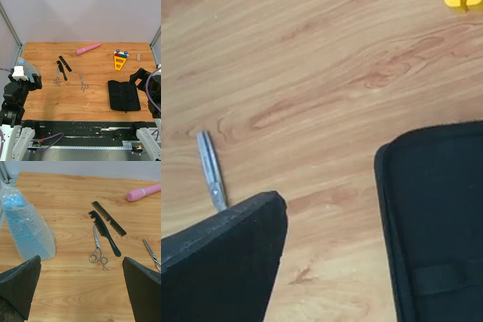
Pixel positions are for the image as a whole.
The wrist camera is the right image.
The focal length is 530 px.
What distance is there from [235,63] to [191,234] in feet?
1.57

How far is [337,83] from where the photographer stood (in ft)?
1.65

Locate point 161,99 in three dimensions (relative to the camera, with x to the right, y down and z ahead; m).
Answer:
(-0.166, -0.067, 0.630)

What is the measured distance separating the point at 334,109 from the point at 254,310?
14.61 inches

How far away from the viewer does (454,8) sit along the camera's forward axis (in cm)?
44.2

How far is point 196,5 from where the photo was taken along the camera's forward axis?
2.095 ft

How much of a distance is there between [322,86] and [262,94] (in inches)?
2.77

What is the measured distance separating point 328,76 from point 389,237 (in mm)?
186

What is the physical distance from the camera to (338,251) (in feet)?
1.51

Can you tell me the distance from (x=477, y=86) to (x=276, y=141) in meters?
0.20

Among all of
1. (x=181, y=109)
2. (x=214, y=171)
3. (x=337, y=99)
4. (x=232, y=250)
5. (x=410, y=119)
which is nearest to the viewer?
(x=232, y=250)

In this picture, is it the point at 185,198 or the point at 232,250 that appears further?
the point at 185,198

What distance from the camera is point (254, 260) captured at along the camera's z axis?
0.449 feet

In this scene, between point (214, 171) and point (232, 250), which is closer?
point (232, 250)

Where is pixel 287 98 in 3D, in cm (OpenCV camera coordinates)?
(-3.0, -6.0, 53.2)

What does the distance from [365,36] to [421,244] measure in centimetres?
21.1

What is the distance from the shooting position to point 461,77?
0.43m

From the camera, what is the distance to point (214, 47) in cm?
60.5

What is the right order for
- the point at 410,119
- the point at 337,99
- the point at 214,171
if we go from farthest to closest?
the point at 214,171 > the point at 337,99 > the point at 410,119

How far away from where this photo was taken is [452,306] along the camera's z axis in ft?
1.19

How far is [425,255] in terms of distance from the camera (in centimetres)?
38.5

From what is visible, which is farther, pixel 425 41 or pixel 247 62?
pixel 247 62

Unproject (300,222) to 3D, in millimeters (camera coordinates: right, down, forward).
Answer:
(-16, 54, 491)
